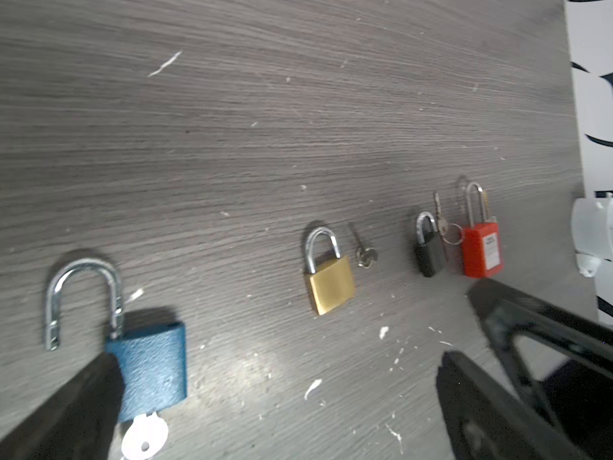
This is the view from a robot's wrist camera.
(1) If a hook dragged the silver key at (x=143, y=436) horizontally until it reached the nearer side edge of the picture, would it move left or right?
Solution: Left.
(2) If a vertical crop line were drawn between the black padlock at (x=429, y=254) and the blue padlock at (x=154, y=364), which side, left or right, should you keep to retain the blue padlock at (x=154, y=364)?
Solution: Left.
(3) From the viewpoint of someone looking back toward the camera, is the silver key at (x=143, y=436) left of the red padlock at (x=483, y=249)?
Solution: No.
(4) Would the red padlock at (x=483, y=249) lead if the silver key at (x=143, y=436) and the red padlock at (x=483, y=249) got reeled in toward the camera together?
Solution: No.
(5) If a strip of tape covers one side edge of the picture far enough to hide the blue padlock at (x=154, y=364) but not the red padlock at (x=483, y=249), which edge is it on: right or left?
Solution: Left.
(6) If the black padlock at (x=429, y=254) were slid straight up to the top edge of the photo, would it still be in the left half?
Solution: No.
